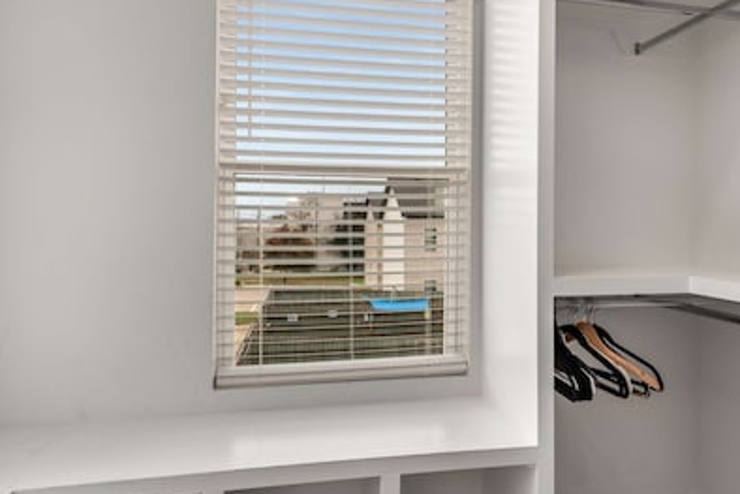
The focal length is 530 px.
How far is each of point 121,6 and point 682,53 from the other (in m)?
2.04

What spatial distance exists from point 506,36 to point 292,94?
713 mm

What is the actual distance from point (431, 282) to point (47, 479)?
4.02 ft

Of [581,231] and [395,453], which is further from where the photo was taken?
[581,231]

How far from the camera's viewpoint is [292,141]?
1774 millimetres

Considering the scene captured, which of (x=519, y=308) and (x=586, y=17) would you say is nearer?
(x=519, y=308)

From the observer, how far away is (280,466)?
140 centimetres

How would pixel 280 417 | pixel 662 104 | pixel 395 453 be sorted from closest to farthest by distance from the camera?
1. pixel 395 453
2. pixel 280 417
3. pixel 662 104

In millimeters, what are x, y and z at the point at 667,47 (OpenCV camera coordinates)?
(1167, -781, 2031)

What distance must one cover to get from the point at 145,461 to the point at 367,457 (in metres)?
0.58

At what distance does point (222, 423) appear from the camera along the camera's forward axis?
1.69 metres

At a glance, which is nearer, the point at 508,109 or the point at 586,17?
the point at 508,109

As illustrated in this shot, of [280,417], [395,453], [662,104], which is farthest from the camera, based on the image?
[662,104]

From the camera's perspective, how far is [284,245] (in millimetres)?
1796

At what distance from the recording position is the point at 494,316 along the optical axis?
5.85ft

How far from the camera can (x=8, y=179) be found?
5.33ft

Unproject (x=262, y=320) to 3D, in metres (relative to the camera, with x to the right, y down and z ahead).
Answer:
(-0.36, 0.24, 1.80)

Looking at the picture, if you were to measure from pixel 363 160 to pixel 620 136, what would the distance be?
3.33 feet

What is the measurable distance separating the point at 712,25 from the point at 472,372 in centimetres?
161

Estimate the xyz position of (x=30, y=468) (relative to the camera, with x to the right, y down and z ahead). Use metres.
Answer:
(-0.85, 0.56, 1.40)

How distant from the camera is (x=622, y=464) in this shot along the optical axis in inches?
81.3

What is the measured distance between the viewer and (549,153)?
1445 mm

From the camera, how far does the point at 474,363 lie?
6.25 ft
